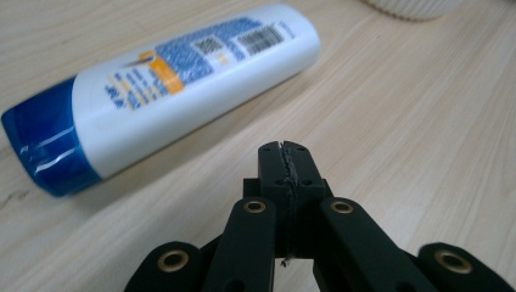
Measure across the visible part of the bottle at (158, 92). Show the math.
Actual size ~ 16.5 cm
Edges: (21, 161), (304, 19)
Size in the image = sqrt((304 - 21)**2 + (161 - 19)**2) = 317 px
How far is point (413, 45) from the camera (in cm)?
23.5
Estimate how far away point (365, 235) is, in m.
0.060
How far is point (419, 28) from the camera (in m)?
0.249
